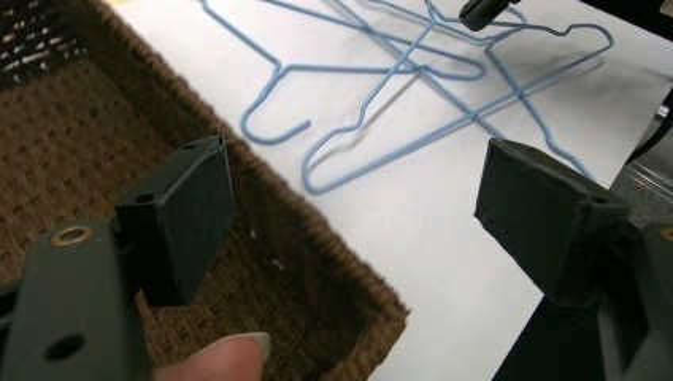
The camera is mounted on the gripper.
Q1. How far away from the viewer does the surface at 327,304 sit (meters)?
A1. 0.175 m

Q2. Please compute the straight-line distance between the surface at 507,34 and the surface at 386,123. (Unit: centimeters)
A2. 22.2 cm

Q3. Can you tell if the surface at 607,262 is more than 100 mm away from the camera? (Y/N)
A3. N

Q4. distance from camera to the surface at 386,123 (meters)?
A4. 0.325 m

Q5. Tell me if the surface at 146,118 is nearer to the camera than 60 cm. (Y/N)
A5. Y

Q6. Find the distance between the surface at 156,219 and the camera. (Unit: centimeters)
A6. 7.0 cm

